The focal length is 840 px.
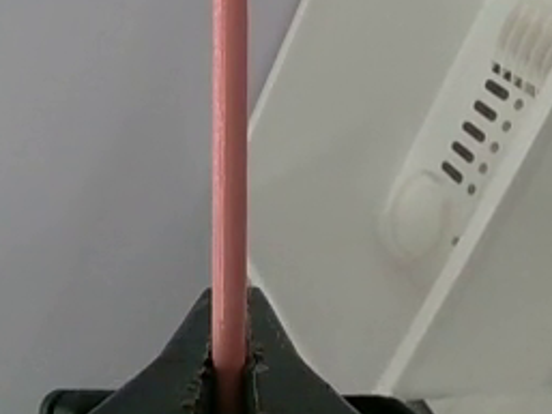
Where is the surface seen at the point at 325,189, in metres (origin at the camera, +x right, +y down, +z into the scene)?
(0.041, -0.015, 0.709)

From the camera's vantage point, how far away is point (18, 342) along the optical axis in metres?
0.718

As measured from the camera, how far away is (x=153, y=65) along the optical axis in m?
0.630

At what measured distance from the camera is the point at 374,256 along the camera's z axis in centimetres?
71.0

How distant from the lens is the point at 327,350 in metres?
0.556

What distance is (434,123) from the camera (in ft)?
2.316

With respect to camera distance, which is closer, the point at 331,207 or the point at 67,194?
the point at 67,194

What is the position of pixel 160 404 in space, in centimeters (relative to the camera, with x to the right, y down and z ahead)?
(-1.3, 2.1, 9.1)

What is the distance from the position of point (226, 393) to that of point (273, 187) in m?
0.593

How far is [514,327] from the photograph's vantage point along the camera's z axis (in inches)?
20.11

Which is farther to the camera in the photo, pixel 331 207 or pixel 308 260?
pixel 331 207

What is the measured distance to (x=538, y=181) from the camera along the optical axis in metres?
0.438

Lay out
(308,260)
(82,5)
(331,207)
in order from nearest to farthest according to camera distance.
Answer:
(82,5) < (308,260) < (331,207)

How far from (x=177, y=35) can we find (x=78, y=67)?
0.252ft

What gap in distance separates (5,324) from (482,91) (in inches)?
17.14

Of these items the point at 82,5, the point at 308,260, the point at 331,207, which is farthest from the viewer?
the point at 331,207

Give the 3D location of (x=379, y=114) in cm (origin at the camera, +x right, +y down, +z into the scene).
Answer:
(8.5, -7.7, 69.9)

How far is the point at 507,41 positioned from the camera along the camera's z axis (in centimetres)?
64.9

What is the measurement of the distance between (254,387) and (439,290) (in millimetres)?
367

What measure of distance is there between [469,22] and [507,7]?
0.118ft

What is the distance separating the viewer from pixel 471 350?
0.498 meters
